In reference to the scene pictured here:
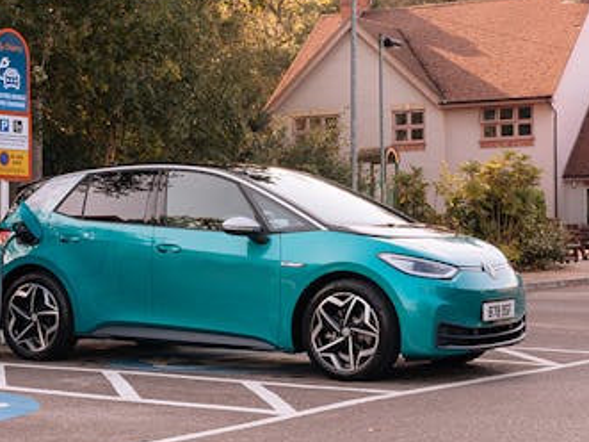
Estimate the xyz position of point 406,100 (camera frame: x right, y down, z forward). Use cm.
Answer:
(424, -455, 5382)

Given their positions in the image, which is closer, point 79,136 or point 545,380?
point 545,380

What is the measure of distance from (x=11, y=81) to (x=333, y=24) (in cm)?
4481

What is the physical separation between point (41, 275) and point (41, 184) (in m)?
0.96

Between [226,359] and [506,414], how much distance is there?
4226mm

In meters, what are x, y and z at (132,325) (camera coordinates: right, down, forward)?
(-1.40, 0.90, 12.18)

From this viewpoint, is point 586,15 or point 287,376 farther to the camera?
point 586,15

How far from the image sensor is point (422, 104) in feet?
176

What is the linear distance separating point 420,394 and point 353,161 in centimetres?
1796

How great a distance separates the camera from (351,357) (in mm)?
11091

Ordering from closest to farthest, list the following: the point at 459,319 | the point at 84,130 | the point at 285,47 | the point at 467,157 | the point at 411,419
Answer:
the point at 411,419 → the point at 459,319 → the point at 84,130 → the point at 467,157 → the point at 285,47

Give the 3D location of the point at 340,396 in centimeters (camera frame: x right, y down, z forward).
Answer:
(33, 127, 1037)

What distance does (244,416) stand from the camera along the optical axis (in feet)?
31.1

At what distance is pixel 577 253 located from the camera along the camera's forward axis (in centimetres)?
3477

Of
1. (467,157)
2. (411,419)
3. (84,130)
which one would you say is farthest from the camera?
(467,157)

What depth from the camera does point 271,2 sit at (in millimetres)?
75925

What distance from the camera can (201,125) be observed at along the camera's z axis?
94.5ft

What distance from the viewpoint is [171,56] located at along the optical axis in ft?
64.2

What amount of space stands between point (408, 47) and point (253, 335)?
4458 centimetres

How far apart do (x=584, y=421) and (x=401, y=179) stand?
71.2 ft

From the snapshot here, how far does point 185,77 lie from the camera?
2410 centimetres

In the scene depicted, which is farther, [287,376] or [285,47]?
[285,47]

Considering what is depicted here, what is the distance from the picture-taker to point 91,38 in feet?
56.8
